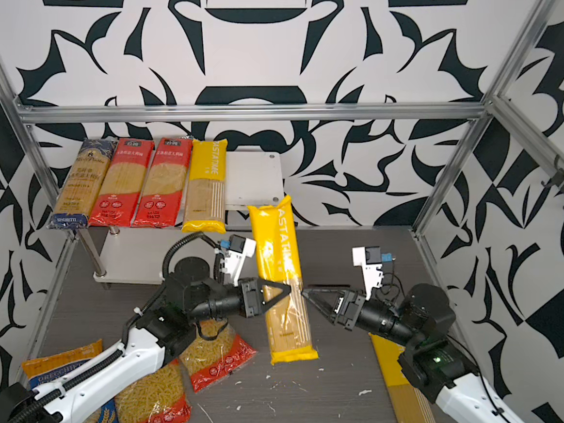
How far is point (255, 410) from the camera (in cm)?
86.5
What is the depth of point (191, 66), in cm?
88.6
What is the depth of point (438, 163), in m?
1.106
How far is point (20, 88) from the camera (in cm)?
92.4
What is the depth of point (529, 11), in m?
0.806
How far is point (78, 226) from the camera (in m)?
0.745
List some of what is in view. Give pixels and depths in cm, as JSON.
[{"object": "blue-ended spaghetti bag", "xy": [80, 188], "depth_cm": 80.1}, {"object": "aluminium frame", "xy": [33, 113], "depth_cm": 94.6}]
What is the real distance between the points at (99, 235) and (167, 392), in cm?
54.4
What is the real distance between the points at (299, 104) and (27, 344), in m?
0.988
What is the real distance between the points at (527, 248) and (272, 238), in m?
0.619
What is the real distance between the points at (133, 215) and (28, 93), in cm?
48.1
